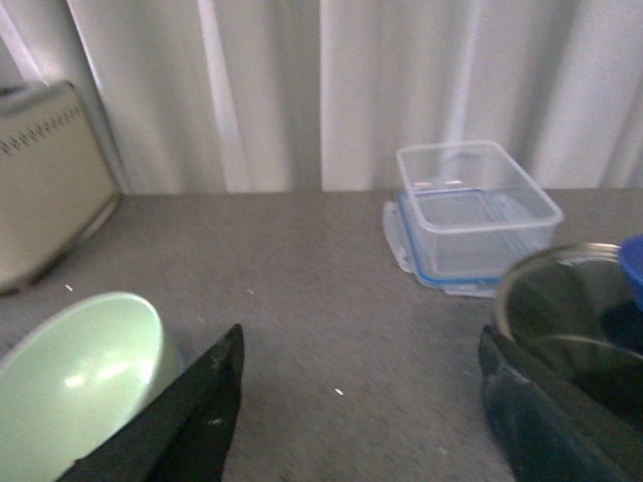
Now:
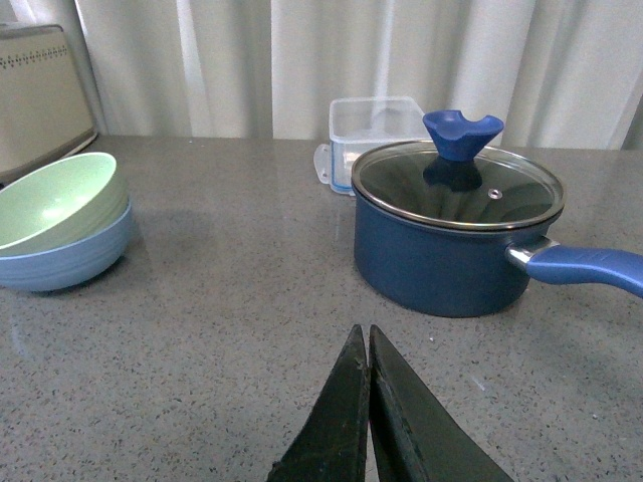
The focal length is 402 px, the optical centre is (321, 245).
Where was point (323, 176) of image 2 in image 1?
[403, 259]
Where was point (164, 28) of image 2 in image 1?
[190, 74]
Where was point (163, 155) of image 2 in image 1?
[198, 224]
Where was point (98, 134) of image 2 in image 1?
[121, 195]
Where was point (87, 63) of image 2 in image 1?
[104, 119]
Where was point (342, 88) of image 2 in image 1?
[403, 130]
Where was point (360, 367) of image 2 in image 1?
on the gripper
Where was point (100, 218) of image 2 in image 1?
hidden
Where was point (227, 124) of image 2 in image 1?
[267, 174]
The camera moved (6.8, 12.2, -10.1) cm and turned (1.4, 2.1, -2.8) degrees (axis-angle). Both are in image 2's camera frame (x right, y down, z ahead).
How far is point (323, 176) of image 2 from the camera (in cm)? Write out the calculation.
Match in image 1: (403, 259)
Lens distortion: small
Without the rotation = (403, 259) rotated by (-1.4, -2.1, 2.8) degrees = (387, 272)
Shift in y = 272 - 176 = 96 px
Pixels from centre = 272 - 245 = 27 px
Depth = (focal length * move down - pixels from centre * move ahead) / shift = (402 * 12.2 - 27 * (-10.1)) / 96 = (4904.4 - (-272.7)) / 96 = 5177.1 / 96 = 53.9 cm
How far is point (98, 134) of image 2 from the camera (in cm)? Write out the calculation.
Match in image 1: (121, 195)
Lens distortion: small
Without the rotation = (121, 195) rotated by (-1.4, -2.1, 2.8) degrees = (105, 194)
Shift in y = 194 - 134 = 60 px
Pixels from centre = 194 - 245 = -51 px
Depth = (focal length * move down - pixels from centre * move ahead) / shift = (402 * 12.2 - (-51) * (-10.1)) / 60 = (4904.4 - 515.1) / 60 = 4389.3 / 60 = 73.2 cm
